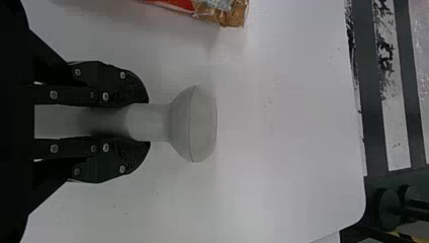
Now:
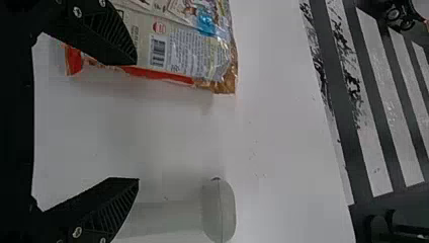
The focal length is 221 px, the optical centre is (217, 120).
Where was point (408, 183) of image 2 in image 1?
[428, 161]
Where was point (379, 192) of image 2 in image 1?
[396, 167]
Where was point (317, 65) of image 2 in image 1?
[347, 26]
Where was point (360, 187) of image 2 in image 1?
[376, 160]
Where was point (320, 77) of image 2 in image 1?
[348, 40]
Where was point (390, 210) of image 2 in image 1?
[403, 185]
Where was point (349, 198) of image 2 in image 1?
[362, 170]
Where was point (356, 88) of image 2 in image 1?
[388, 55]
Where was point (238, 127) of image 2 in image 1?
[246, 70]
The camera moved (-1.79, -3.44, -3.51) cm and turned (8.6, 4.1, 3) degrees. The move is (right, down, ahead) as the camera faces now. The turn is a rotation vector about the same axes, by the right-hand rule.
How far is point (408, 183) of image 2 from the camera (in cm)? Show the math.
Match in image 1: (428, 161)
Lens distortion: small
With the camera's turn undone = (428, 161) rotated by (-8.6, -4.1, -3) degrees = (409, 182)
Parallax in x = 409 − 408 = 1 px, too small to triangulate
Depth ≈ 235.9 cm
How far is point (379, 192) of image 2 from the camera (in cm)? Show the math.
Match in image 1: (396, 167)
Lens distortion: small
With the camera's turn undone = (396, 167) rotated by (-8.6, -4.1, -3) degrees = (381, 190)
Parallax in x = 381 − 379 = 2 px, too small to triangulate
Depth ≈ 200.6 cm
